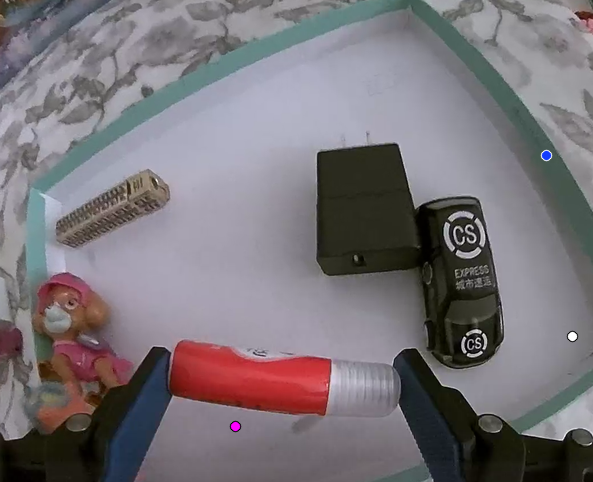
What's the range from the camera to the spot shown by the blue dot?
13.4 centimetres.
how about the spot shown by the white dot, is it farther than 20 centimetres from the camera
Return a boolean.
False
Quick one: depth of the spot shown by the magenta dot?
15.1 centimetres.
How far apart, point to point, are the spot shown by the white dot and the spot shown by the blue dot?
8.7 centimetres.
